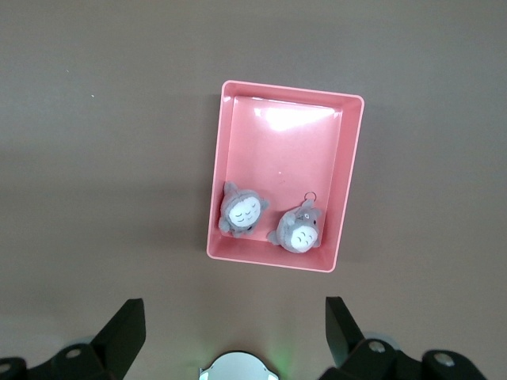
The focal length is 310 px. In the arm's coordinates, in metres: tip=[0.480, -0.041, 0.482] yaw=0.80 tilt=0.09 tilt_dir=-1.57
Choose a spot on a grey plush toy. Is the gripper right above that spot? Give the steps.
Grey plush toy: pixel (242, 207)
Spot straight below the gripper: (262, 178)
Error right in the picture ≈ -0.037 m
Error up in the picture ≈ -0.047 m
Picture right, in the arm's axes = (cos(yaw), sin(yaw)) = (cos(0.80), sin(0.80)) = (0.697, 0.717)
Picture up, in the arm's axes = (-sin(yaw), cos(yaw)) = (-0.717, 0.697)
Move = error right × picture right + error up × picture up = -0.037 × (0.697, 0.717) + (-0.047) × (-0.717, 0.697) = (0.008, -0.059) m
Target = tip + move = (0.480, -0.041) + (0.008, -0.059) = (0.488, -0.100) m
Length of the move = √(0.008² + (-0.059)²) = 0.060 m
Lined up (within 0.02 m)? 0.060 ≥ 0.02, so no
